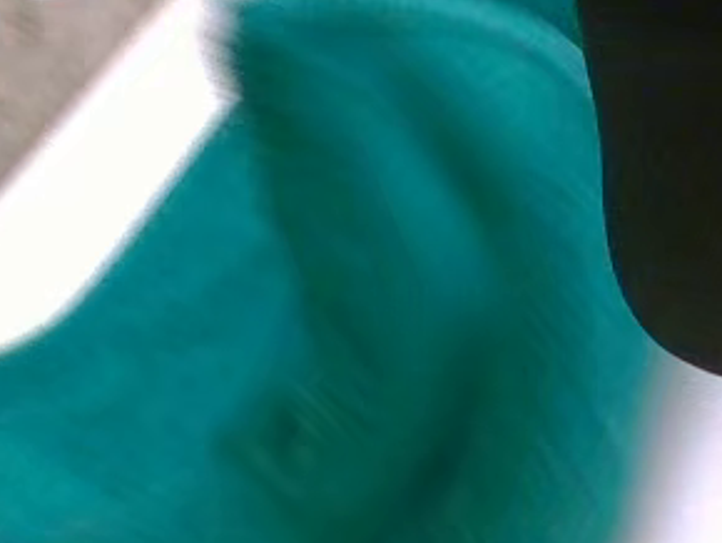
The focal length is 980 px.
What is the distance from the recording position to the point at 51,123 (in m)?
0.73

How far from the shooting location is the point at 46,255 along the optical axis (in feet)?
1.89

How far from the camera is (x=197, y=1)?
767 mm

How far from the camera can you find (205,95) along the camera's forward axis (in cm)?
62.7

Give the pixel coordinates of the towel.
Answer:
(404, 399)
